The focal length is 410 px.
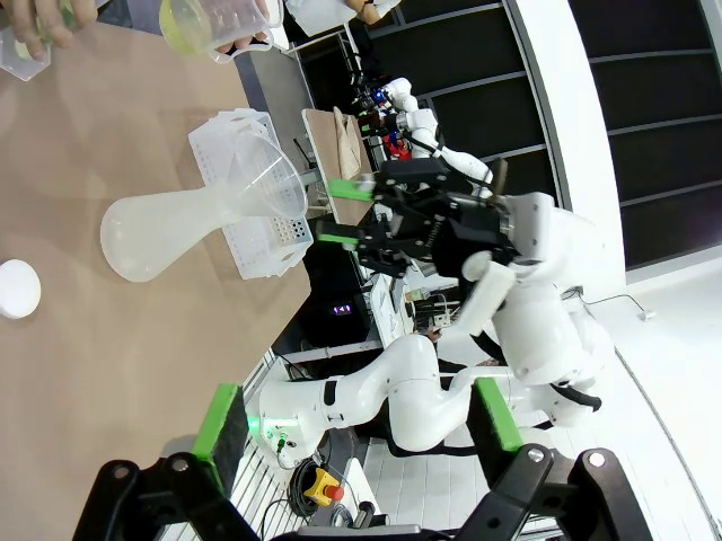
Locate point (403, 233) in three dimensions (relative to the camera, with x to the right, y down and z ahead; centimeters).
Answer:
(4.3, -4.4, 40.2)

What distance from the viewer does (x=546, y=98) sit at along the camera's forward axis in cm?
391.1

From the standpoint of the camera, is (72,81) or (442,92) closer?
(72,81)

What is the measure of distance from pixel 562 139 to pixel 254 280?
4.386m

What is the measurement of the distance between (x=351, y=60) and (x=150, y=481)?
4.295m

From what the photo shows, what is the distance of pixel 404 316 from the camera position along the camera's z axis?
252.3 centimetres

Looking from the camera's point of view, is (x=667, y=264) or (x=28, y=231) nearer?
(x=28, y=231)

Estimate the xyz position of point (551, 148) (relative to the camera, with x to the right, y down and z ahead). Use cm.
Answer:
(218.7, -148.6, 417.3)

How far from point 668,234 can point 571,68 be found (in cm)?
242.8

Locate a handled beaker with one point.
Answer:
(212, 23)

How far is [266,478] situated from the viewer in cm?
82.2

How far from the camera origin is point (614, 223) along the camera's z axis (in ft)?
13.708

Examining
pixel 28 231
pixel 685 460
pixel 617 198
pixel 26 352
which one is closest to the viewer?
pixel 26 352

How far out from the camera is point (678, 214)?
158.41 inches

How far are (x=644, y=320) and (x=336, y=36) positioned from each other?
470.7 centimetres

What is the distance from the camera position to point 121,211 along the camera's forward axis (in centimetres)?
39.4

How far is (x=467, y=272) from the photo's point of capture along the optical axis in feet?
1.235

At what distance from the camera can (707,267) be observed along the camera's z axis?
12.790 ft
